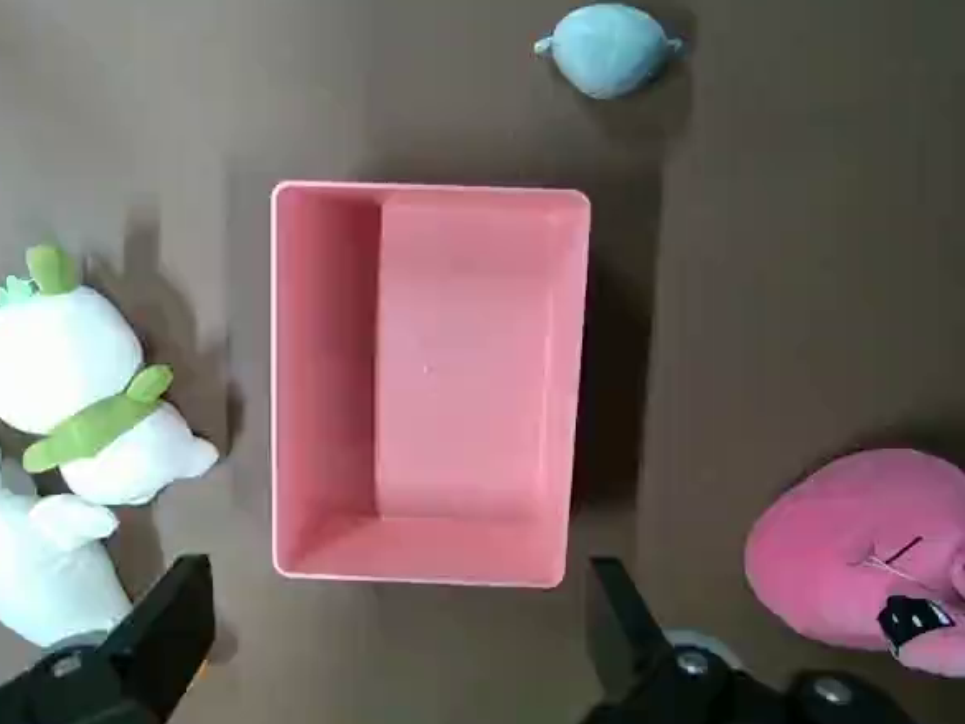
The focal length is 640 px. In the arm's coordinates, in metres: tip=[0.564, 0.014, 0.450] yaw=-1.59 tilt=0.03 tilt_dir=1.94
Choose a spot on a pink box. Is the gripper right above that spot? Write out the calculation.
Pink box: at (428, 302)
Spot straight below the gripper: (445, 338)
Offset right in the image ≈ -0.016 m
Offset up in the image ≈ 0.033 m
Image right, in the arm's axes = (cos(yaw), sin(yaw)) = (cos(-1.59), sin(-1.59)) = (-0.019, -1.000)
Image up, in the arm's axes = (-sin(yaw), cos(yaw)) = (1.000, -0.019)
Move = offset right · image right + offset up · image up = -0.016 · (-0.019, -1.000) + 0.033 · (1.000, -0.019) = (0.033, 0.015) m
New position = tip + move = (0.564, 0.014) + (0.033, 0.015) = (0.597, 0.029) m
Distance to move = √(0.033² + 0.015²) = 0.036 m
Lined up (within 0.02 m)? 0.036 ≥ 0.02, so no
